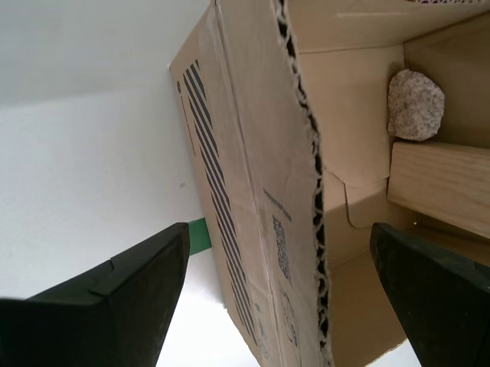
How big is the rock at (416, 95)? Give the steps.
Real size ≈ 6.1 cm
Edge pixels: (412, 139), (419, 72)
Apparent size = √((419 − 412)² + (139 − 72)²) = 67 px
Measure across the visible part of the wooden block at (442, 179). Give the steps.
Real size ≈ 6.4 cm
Edge pixels: (438, 218), (446, 144)
Apparent size = √((446 − 438)² + (218 − 144)²) = 74 px
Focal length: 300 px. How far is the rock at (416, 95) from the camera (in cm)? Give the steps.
Depth = focal length × real size ÷ apparent size = 300 × 6.1 ÷ 67 = 27.3 cm
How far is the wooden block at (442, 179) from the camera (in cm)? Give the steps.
Depth = focal length × real size ÷ apparent size = 300 × 6.4 ÷ 74 = 25.9 cm
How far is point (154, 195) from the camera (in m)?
0.218
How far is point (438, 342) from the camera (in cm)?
7.4
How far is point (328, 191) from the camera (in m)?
0.272
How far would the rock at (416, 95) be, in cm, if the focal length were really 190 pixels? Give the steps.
Depth = focal length × real size ÷ apparent size = 190 × 6.1 ÷ 67 = 17.3 cm
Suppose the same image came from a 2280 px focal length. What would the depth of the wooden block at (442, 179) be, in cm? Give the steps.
Depth = focal length × real size ÷ apparent size = 2280 × 6.4 ÷ 74 = 197.2 cm
